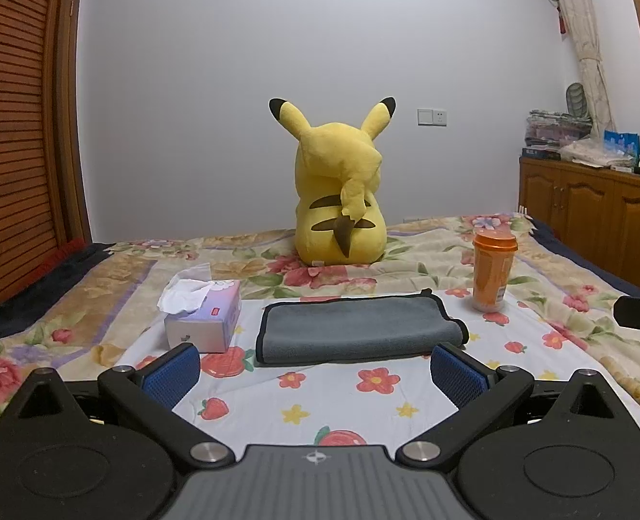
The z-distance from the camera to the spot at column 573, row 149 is 142 centimetres.
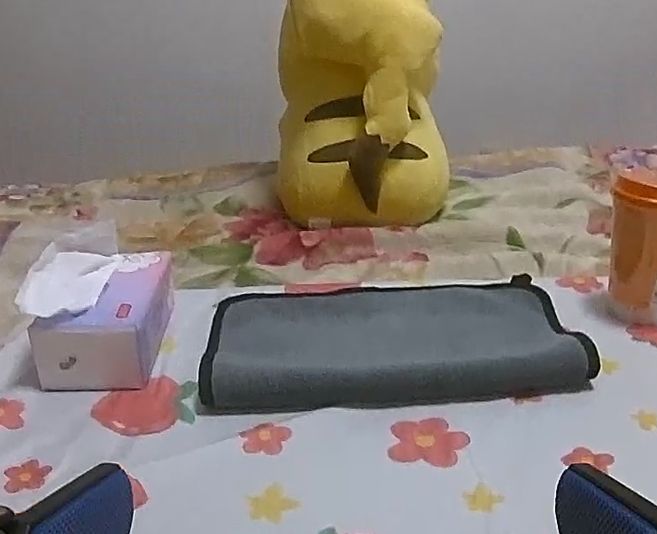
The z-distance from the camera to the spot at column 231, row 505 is 37 centimetres.
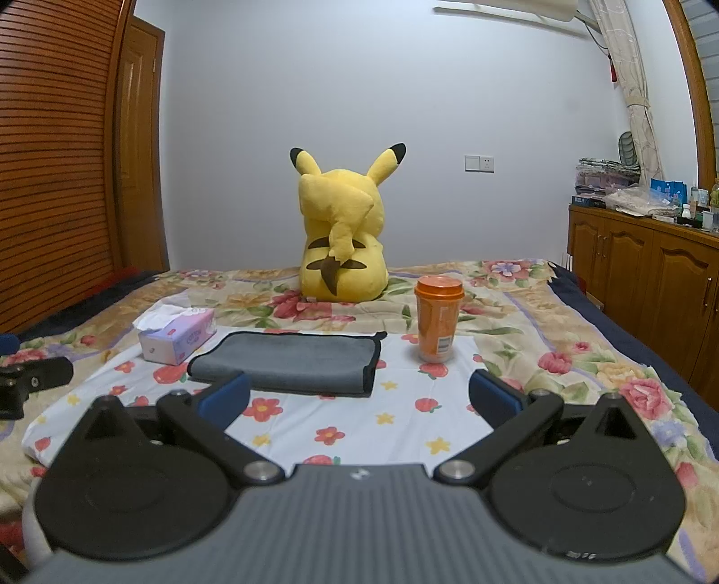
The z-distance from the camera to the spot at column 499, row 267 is 109 centimetres.
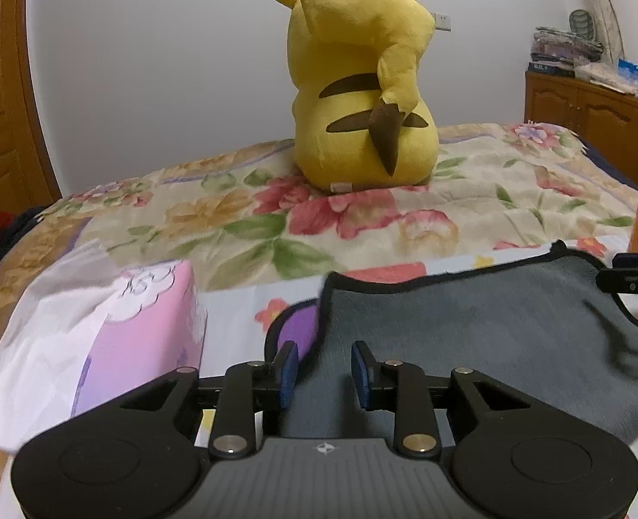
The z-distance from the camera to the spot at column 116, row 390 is 12 centimetres.
